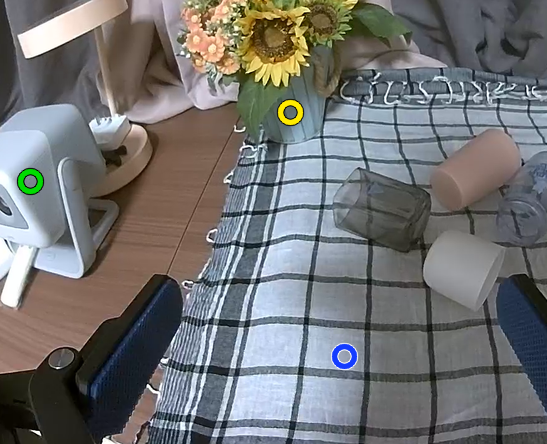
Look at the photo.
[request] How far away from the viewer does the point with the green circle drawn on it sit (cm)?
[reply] 35.5
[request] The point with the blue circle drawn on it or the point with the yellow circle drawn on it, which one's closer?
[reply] point with the blue circle drawn on it
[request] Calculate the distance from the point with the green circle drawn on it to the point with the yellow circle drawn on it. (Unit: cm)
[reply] 36.3
